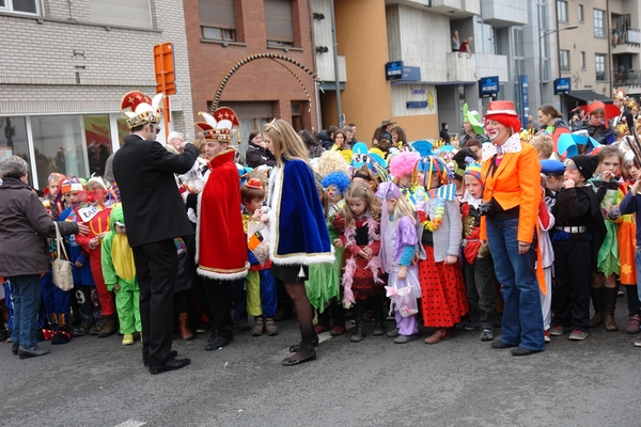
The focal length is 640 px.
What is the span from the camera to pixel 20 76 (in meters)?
12.8

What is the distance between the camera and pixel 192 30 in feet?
55.9

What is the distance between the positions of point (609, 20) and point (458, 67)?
26347 mm

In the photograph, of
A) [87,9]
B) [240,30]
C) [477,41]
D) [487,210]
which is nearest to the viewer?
[487,210]

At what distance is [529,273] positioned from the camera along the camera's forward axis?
5.28 metres

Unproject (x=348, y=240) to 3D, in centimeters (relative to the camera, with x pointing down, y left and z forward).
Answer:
(27, -28, 629)

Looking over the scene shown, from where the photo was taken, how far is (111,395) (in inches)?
201

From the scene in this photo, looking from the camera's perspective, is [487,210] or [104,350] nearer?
[487,210]

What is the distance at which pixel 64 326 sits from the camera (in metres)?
7.11

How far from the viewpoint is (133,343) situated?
657 cm

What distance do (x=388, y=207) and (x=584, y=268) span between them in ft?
6.00

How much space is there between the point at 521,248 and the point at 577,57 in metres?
44.8

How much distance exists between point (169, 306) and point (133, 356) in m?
0.91

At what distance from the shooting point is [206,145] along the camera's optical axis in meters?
6.37

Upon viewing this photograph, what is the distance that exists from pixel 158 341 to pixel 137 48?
37.2ft

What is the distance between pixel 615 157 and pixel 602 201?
42 centimetres

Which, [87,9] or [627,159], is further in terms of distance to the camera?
[87,9]

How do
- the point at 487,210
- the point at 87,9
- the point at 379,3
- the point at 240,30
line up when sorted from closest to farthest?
the point at 487,210 < the point at 87,9 < the point at 240,30 < the point at 379,3

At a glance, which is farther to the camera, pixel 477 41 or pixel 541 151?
pixel 477 41

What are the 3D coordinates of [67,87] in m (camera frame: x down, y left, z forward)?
(-2.72, 5.42, 13.80)

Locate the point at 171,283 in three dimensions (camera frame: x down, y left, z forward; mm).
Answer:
(612, 1304, 5625)

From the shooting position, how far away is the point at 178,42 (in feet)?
54.1

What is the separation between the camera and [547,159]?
263 inches
